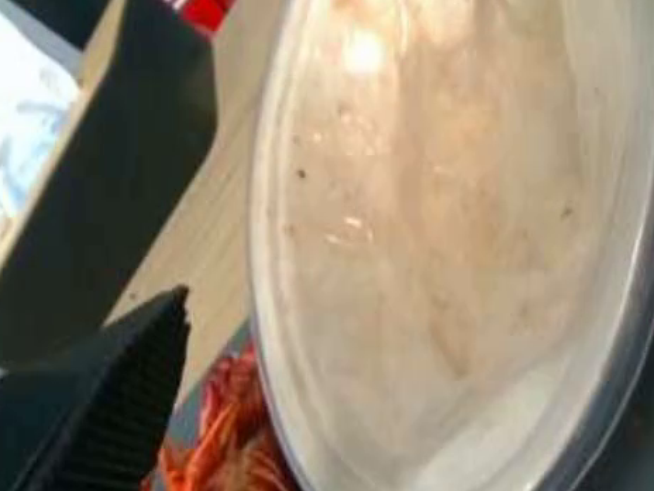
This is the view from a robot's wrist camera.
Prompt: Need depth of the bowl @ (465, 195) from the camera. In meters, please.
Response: The camera is 0.231 m from the bowl @ (465, 195).

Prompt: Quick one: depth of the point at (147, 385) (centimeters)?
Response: I'd say 10.6 cm.

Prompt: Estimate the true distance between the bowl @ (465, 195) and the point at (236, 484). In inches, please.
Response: Looks like 5.0 in.

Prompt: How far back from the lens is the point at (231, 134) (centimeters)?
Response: I'd say 47.2 cm.

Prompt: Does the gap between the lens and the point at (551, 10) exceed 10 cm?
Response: Yes.

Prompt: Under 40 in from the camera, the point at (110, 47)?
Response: Yes.

